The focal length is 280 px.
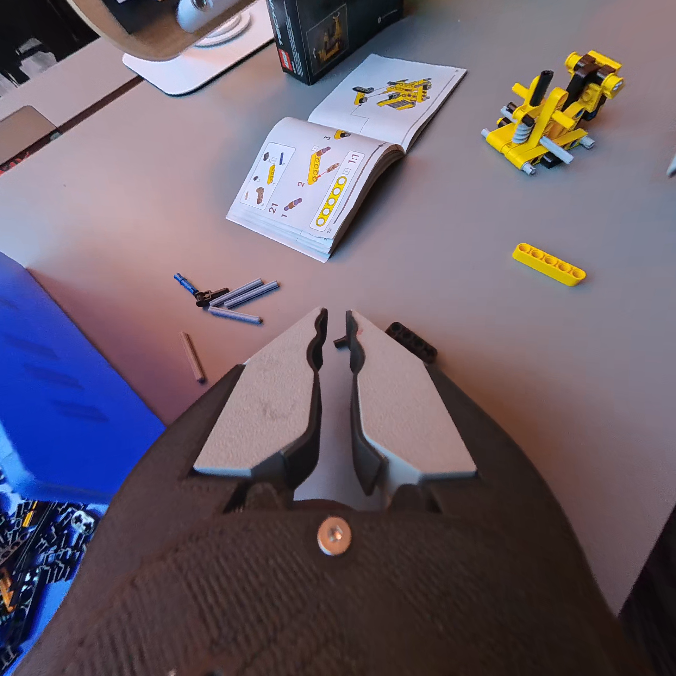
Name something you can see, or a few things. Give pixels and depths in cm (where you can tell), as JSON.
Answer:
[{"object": "small black pin", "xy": [340, 342]}, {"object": "blue parts bin", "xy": [55, 384], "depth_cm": 11.2}, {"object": "grey table", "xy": [457, 365], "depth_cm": 16.1}, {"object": "yellow five-hole beam", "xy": [548, 264], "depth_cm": 17.3}, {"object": "open instruction booklet", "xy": [340, 164], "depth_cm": 20.4}, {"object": "part-built yellow model", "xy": [552, 117], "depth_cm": 18.6}]

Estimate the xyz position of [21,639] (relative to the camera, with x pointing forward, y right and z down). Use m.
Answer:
(0.134, -0.150, 0.143)

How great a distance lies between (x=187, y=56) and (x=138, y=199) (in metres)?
0.23

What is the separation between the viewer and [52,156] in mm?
304

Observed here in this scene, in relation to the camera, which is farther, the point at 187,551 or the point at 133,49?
the point at 133,49

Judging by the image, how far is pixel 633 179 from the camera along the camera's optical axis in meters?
0.19

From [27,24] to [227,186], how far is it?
209.7 centimetres

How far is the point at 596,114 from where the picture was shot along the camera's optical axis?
20.1 centimetres

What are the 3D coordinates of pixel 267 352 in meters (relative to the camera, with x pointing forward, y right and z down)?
(0.101, -0.025, 0.005)

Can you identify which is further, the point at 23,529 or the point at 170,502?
the point at 23,529

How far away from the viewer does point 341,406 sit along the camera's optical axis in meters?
0.16

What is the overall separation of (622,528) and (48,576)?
273 millimetres

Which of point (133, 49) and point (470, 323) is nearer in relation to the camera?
point (470, 323)

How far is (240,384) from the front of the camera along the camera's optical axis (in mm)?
87

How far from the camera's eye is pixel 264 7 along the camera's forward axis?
1.186 feet

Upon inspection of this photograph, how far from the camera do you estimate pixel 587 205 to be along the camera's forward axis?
18.9 cm

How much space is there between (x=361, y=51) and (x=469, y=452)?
404mm

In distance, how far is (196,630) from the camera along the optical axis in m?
0.04
